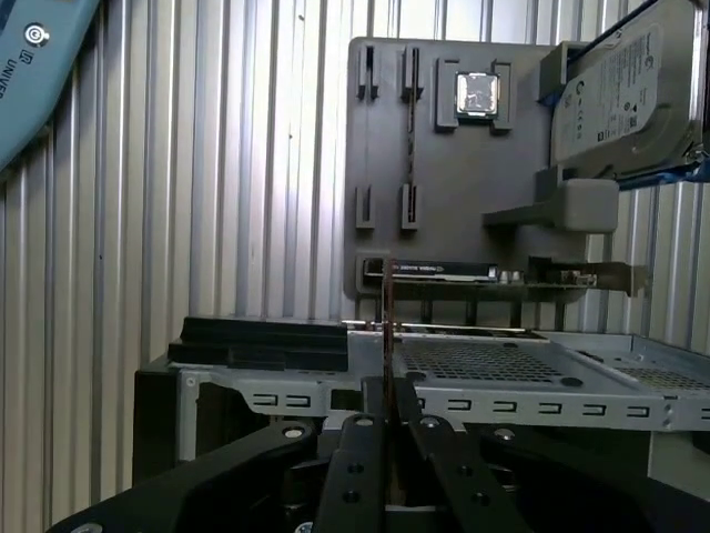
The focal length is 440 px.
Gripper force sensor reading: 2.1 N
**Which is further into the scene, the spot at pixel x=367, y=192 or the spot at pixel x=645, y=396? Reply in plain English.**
Between the spot at pixel x=367, y=192 and the spot at pixel x=645, y=396, the object deeper in the scene is the spot at pixel x=367, y=192.

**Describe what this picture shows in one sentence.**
A dark gripper holds a thin upright part in front of an open metal computer chassis, with a grey plate holding computer components and a hard drive against a corrugated metal surface.

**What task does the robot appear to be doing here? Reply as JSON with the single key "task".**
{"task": "handling computer parts, apparently holding a thin card near a computer chassis"}

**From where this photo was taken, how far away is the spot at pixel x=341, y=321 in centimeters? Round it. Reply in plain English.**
The range from the camera to the spot at pixel x=341, y=321 is 37 cm.

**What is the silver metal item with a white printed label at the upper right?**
A hard disk drive

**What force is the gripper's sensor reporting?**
The gripper's force sensor reports 2.1 N.

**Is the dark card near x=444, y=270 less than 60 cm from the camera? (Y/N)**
Y

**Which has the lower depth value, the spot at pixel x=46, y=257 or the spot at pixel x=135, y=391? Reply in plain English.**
Comparing the spot at pixel x=46, y=257 and the spot at pixel x=135, y=391, the smaller distance from the camera belongs to the spot at pixel x=135, y=391.

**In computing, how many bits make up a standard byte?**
Eight bits

